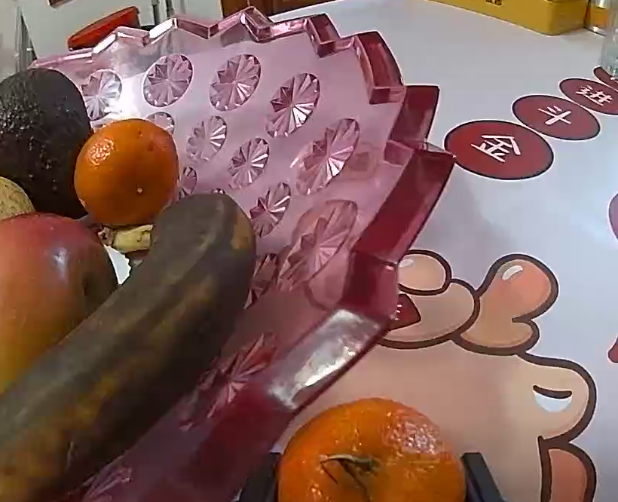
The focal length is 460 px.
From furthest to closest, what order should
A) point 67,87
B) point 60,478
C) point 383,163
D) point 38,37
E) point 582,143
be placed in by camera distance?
1. point 38,37
2. point 582,143
3. point 67,87
4. point 383,163
5. point 60,478

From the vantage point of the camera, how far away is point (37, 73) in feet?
0.616

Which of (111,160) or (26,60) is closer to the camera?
(111,160)

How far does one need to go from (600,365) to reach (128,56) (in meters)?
0.269

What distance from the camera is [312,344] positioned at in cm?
6.9

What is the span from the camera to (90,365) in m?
0.085

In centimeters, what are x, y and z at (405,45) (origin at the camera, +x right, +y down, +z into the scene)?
(7.2, -17.1, 34.8)

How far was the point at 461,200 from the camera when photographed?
200mm

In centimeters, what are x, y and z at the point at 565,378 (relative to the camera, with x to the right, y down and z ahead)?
(8.5, 4.0, 13.3)

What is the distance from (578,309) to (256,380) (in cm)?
13.7

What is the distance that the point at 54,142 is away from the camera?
7.11 inches

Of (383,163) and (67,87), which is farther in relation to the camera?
(67,87)

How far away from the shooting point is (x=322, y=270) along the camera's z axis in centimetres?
10.6

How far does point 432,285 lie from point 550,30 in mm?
373

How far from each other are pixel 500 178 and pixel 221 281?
0.516 ft

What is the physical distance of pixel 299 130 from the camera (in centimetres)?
17.5

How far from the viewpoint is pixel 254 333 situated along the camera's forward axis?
0.356ft

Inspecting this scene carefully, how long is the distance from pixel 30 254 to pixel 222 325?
0.059 m

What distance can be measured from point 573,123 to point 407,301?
0.187m

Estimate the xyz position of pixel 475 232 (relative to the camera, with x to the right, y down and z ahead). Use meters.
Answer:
(0.069, -0.009, 0.185)

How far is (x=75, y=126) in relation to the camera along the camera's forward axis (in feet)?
0.615

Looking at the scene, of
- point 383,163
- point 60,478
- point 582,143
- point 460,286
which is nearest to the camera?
point 60,478

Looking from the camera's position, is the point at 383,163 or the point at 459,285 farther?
the point at 459,285
